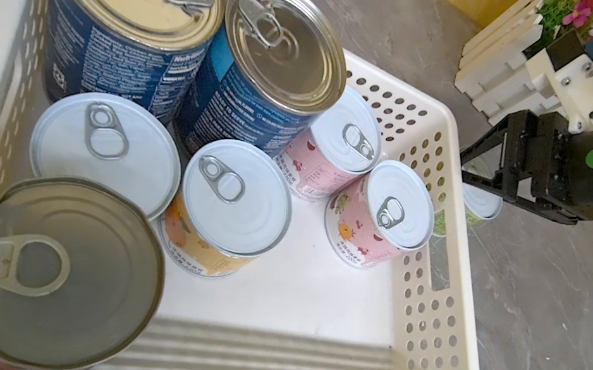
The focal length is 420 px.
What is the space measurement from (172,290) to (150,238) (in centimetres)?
11.2

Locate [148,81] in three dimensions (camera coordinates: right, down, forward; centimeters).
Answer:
(-8.3, -5.3, 25.2)

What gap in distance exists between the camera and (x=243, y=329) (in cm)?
30.9

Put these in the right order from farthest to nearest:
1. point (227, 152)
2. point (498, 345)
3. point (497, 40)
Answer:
1. point (497, 40)
2. point (498, 345)
3. point (227, 152)

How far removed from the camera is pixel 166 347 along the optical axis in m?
0.28

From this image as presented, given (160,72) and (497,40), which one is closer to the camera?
(160,72)

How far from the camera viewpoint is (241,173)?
285 mm

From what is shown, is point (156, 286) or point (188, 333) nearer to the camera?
point (156, 286)

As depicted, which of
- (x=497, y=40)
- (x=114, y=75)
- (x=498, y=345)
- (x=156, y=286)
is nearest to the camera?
(x=156, y=286)

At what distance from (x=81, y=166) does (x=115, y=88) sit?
4.7cm

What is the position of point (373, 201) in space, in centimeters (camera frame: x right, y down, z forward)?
(6.4, 1.4, 34.5)

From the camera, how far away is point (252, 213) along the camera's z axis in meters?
0.28

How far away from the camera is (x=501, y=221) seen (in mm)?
538

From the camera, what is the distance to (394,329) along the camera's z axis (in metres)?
0.38

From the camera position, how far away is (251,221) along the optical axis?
0.28 meters

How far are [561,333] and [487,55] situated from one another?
35.3 centimetres

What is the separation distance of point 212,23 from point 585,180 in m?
0.29

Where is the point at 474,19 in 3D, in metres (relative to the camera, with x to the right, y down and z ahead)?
(0.277, -0.236, 0.681)

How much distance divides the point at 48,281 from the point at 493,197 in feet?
1.27

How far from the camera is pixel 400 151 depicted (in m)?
0.45

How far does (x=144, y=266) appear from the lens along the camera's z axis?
0.19 metres

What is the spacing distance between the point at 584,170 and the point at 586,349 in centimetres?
36.3

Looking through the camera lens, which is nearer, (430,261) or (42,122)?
(42,122)
